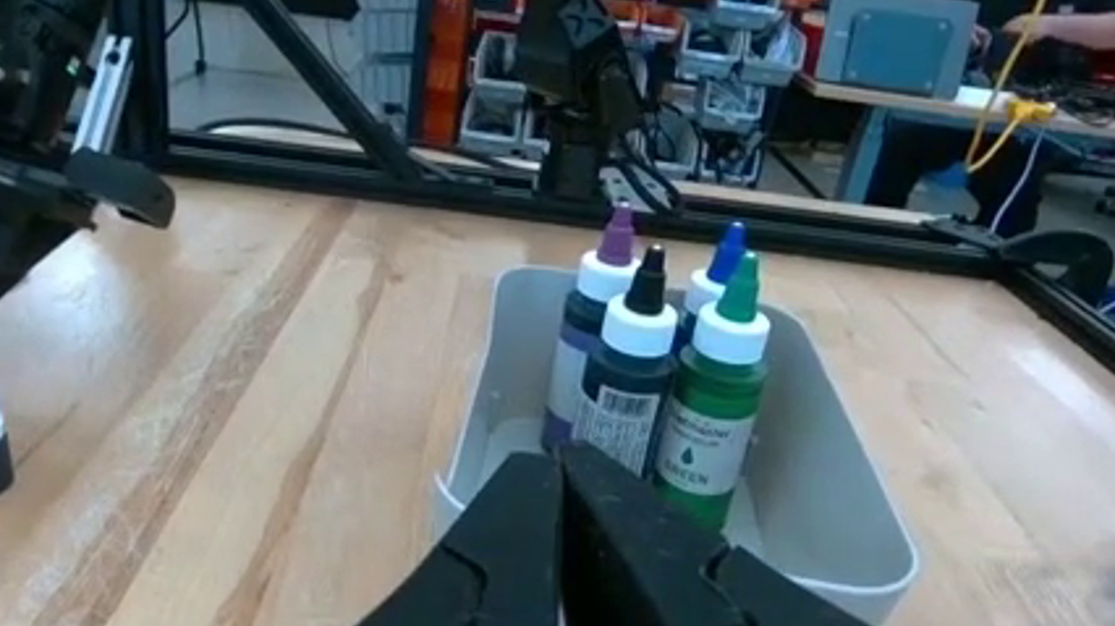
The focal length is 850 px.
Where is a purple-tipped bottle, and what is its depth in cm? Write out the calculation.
Location: (611, 260)
Edge pixels: (544, 425), (630, 211)
Apparent size = √((630 - 544)² + (425 - 211)²) = 231 px
Physical size ≈ 10.6 cm
Distance from the camera = focal length · physical size / apparent size = 850 · 10.6 / 231 = 39.0 cm
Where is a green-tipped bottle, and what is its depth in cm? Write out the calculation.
Location: (710, 412)
Edge pixels: (675, 377), (759, 397)
Apparent size = √((759 - 675)² + (397 - 377)²) = 86 px
Physical size ≈ 3.3 cm
Distance from the camera = focal length · physical size / apparent size = 850 · 3.3 / 86 = 32.6 cm
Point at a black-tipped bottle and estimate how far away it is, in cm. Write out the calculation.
Location: (634, 365)
Edge pixels: (597, 346), (675, 368)
Apparent size = √((675 - 597)² + (368 - 346)²) = 81 px
Physical size ≈ 3.2 cm
Distance from the camera = focal length · physical size / apparent size = 850 · 3.2 / 81 = 33.6 cm
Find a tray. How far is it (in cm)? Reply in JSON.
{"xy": [815, 519], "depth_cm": 30.9}
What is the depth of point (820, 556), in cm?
29.5
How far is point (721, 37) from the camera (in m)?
2.181
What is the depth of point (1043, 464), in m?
0.445
